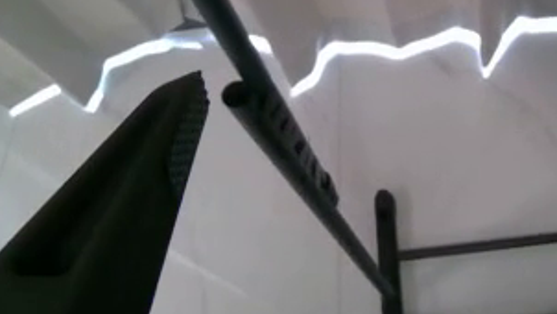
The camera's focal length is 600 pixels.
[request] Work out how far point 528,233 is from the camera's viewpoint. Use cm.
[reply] It's roughly 109.3 cm from the lens.
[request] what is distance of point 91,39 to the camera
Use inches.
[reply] Somewhere near 58.0 in.
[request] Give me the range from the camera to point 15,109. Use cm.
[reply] It's about 157.3 cm away.
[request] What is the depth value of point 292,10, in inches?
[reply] About 50.4 in from the camera.
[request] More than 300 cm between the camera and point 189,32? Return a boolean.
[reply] false
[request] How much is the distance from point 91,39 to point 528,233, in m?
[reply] ~1.066 m
